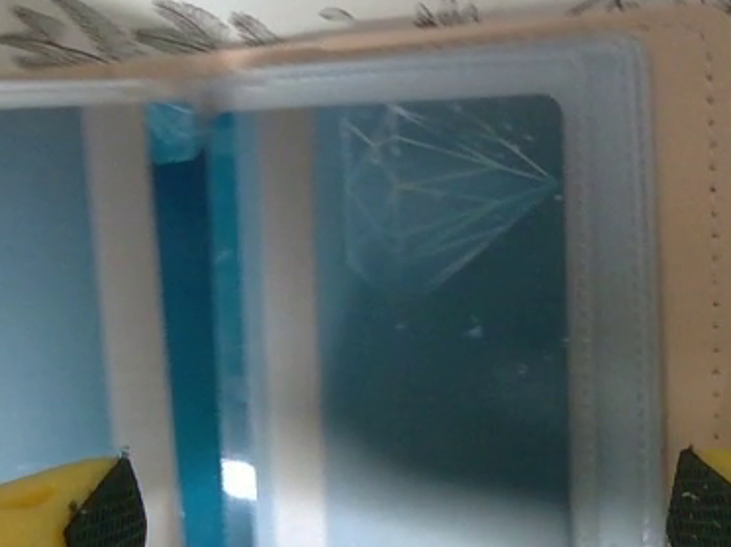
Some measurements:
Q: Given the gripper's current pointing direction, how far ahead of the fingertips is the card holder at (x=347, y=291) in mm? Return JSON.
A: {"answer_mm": 28}
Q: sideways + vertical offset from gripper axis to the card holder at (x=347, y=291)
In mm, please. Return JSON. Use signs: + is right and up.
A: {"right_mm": -9, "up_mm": 11}
